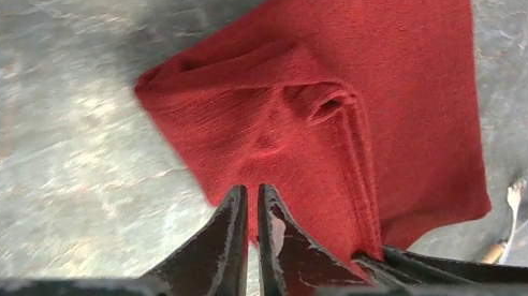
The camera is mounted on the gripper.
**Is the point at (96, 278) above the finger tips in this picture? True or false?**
false

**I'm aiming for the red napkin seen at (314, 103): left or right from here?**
right

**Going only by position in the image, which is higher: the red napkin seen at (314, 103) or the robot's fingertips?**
the red napkin seen at (314, 103)

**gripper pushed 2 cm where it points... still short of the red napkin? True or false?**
true

